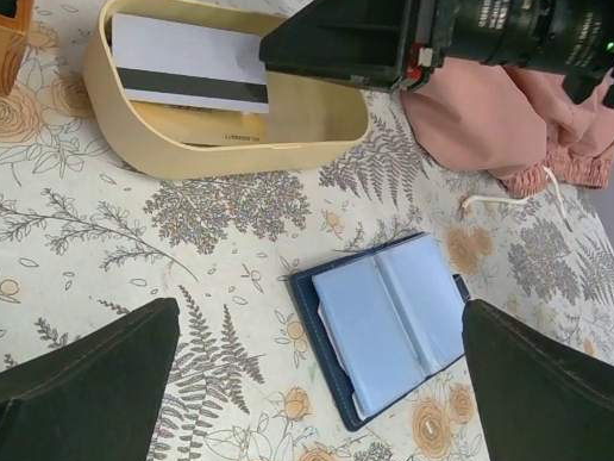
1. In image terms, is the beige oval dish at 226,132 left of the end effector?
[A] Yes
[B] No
A
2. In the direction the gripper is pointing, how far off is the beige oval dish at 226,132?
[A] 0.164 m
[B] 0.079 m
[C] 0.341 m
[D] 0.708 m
A
